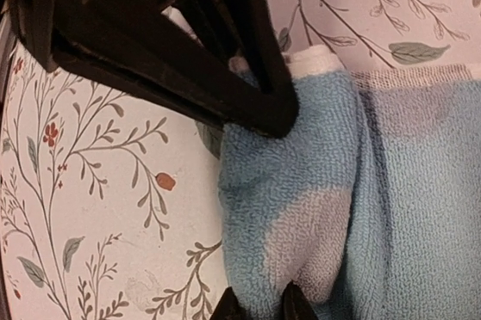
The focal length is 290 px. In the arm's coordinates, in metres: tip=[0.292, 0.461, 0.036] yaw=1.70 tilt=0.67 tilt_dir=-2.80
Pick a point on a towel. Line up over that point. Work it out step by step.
Towel: at (390, 205)
Going straight down, the gripper lands at: (262, 297)
Error right in the picture ~ 0.050 m
Error up in the picture ~ 0.030 m
Picture right, in the arm's axes = (cos(yaw), sin(yaw)) = (cos(1.70), sin(1.70)) = (-0.129, 0.992)
Picture up, in the arm's axes = (-sin(yaw), cos(yaw)) = (-0.992, -0.129)
Move = error right * picture right + error up * picture up = 0.050 * (-0.129, 0.992) + 0.030 * (-0.992, -0.129) = (-0.036, 0.046) m
Target = tip + move = (0.292, 0.461) + (-0.036, 0.046) = (0.256, 0.507) m
Length of the move = sqrt((-0.036)**2 + 0.046**2) = 0.058 m
Already lined up (within 0.02 m)? 0.058 >= 0.02, so no
